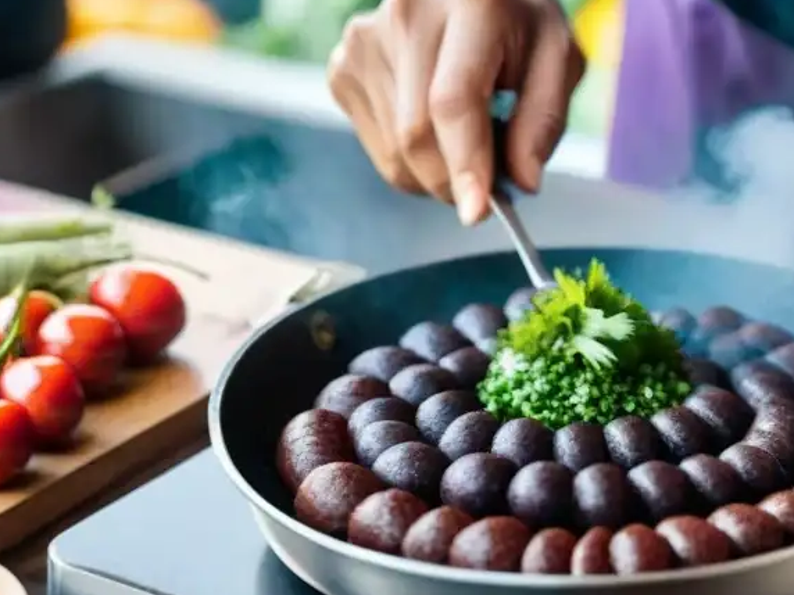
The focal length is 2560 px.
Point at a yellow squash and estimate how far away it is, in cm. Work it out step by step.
Pixel: (136, 10)
Edge pixels: (65, 2), (222, 22)
Size in the image = sqrt((222 - 65)^2 + (22 - 2)^2) = 158 px
Real size ≈ 11.4 cm
Distance from the camera = focal length * real size / size in the image = 2560 * 11.4 / 158 = 184.7 cm
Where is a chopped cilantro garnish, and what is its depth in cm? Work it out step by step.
Pixel: (585, 357)
Edge pixels: (490, 366), (679, 347)
Size in the image = sqrt((679 - 490)^2 + (366 - 347)^2) = 190 px
Real size ≈ 6.9 cm
Distance from the camera = focal length * real size / size in the image = 2560 * 6.9 / 190 = 93.0 cm
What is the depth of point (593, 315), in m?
0.93
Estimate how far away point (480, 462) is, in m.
0.88
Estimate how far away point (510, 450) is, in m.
0.89
